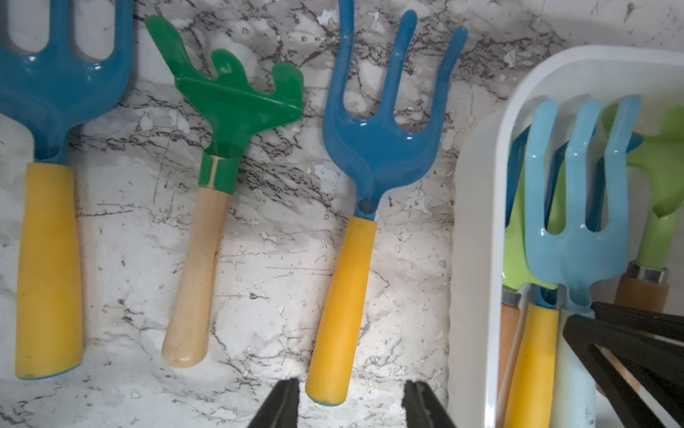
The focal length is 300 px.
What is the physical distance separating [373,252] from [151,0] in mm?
187

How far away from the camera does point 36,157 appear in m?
0.159

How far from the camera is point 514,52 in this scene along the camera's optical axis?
0.662ft

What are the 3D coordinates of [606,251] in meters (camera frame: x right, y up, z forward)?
(0.153, -0.020, 0.169)

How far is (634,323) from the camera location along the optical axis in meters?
0.150

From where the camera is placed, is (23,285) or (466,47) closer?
(23,285)

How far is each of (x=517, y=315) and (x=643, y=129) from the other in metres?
0.125

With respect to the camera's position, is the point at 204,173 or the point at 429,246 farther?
the point at 429,246

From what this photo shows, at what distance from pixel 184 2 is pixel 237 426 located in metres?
0.238

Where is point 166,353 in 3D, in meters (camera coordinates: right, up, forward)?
(-0.090, -0.068, 0.155)

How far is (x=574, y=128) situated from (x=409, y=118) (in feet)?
0.301

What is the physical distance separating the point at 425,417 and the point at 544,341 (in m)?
0.142

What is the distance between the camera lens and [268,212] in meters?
0.185

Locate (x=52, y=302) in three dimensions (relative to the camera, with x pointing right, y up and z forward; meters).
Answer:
(-0.147, -0.042, 0.155)

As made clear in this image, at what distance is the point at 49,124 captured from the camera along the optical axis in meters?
0.161

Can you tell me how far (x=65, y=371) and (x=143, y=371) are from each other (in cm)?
3.5

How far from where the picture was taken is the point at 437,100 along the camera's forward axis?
0.191 meters

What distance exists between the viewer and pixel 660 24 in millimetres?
215

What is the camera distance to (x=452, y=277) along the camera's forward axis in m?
0.189

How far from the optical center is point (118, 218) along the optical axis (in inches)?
6.91
